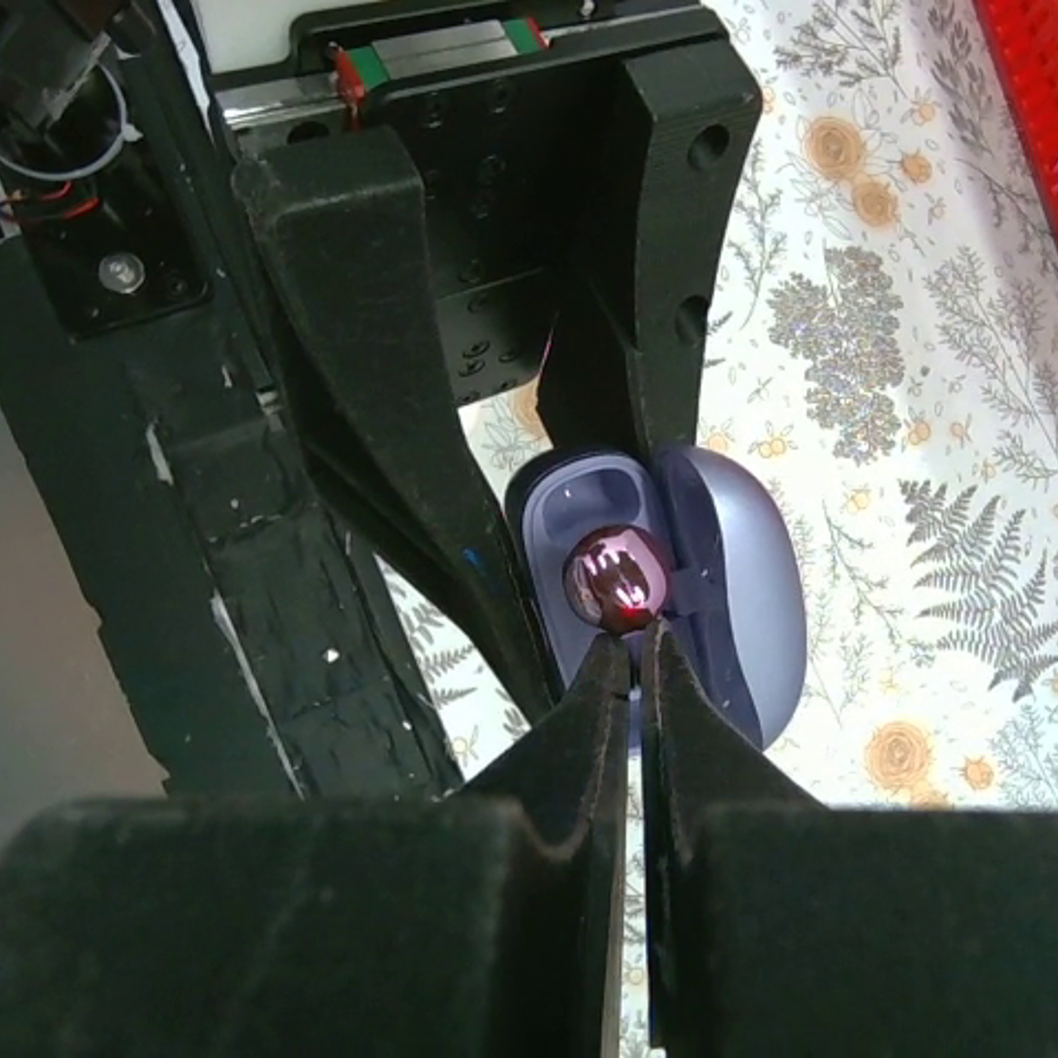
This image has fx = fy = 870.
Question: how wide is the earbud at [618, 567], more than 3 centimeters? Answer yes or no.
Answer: no

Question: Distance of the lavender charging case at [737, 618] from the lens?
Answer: Depth: 6 inches.

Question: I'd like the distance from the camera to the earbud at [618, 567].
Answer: Roughly 6 inches from the viewpoint.

